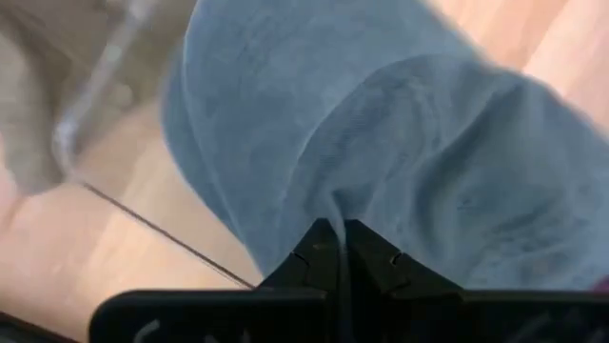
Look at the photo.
Query: Tell me how far into the scene pixel column 10, row 174 sits, measured from the camera. (in centimeters)
Result: 24.5
Query: I'd like the distance from the camera to pixel column 59, row 210. (in centimeters)
Result: 25.2
Query: Camera distance of pixel column 456, row 15? (in centimeters)
Result: 24.4
Query: Please verify whether the lens is less than 9 cm from pixel column 333, row 269. (Y/N)
Result: Y
Query: Given pixel column 377, row 254 and pixel column 181, row 230, return the one farther from the camera.
Result: pixel column 181, row 230
Query: Checking: how far is pixel column 11, row 320 from my camera right now? (in centimeters)
Result: 25.6
Query: How far is pixel column 11, row 320 to pixel column 59, row 210? (in centimeters)
Result: 10.2
